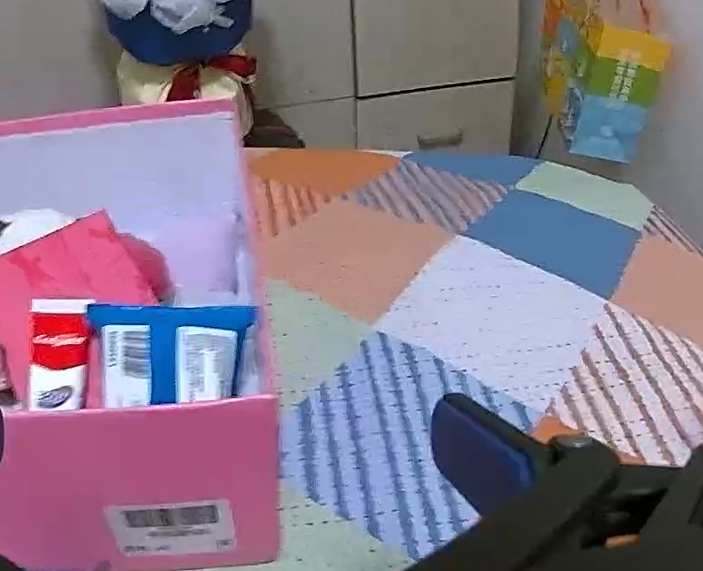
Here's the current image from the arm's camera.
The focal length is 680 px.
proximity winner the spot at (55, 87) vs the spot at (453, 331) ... spot at (453, 331)
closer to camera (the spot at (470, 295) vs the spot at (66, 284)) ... spot at (66, 284)
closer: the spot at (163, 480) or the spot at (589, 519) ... spot at (589, 519)
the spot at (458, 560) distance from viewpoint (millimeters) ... 72
